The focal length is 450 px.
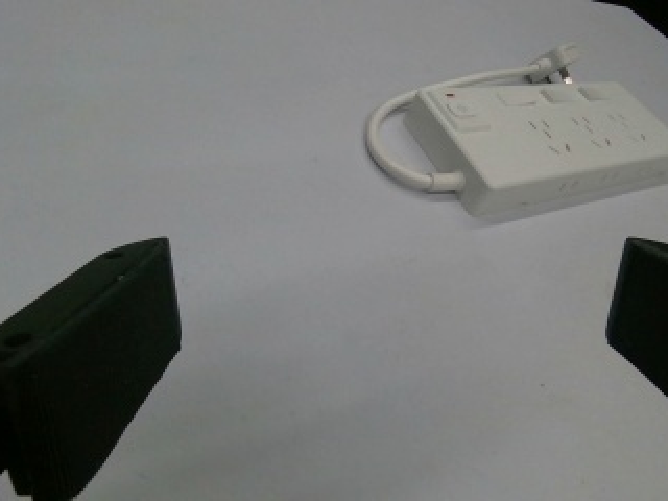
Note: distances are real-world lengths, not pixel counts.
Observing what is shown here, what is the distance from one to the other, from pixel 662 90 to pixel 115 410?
1.837 ft

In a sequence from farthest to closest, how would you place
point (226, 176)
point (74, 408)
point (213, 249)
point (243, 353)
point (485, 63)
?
point (485, 63)
point (226, 176)
point (213, 249)
point (243, 353)
point (74, 408)

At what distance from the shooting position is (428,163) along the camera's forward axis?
279 millimetres

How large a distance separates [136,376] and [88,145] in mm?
179

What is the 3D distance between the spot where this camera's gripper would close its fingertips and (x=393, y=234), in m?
0.125

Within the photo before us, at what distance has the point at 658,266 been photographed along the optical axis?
0.078 m

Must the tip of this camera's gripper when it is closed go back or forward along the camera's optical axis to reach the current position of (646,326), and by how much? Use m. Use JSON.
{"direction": "back", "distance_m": 0.032}

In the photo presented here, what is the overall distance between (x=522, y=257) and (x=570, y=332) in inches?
1.87

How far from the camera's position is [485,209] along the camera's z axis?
0.844 ft

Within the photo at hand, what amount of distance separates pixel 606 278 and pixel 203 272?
22.3 centimetres

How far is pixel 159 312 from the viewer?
0.088m

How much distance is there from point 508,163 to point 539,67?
147 mm

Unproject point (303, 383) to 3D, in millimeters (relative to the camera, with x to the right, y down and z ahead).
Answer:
(-12, 52, 178)

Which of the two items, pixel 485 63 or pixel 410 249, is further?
pixel 485 63

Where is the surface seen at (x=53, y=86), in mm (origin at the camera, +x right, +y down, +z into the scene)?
(-143, -84, 240)

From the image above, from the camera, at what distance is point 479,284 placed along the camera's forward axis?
229 mm

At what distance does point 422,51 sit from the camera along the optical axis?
1.191ft

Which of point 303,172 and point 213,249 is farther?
point 303,172

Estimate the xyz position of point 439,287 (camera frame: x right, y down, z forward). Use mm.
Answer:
(52, 18, 222)

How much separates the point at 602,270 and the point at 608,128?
122mm

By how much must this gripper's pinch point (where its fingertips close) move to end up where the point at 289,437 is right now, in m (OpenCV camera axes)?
(-0.033, 0.060, 0.052)

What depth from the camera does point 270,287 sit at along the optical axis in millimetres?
200

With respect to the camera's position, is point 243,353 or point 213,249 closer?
point 243,353

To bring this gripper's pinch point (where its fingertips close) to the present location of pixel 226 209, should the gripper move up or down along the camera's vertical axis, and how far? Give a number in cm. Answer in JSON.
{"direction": "up", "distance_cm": 2.7}

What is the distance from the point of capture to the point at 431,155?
27.9 centimetres

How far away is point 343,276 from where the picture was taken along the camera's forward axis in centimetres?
21.2

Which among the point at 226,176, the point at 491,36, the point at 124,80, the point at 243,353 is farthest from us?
the point at 491,36
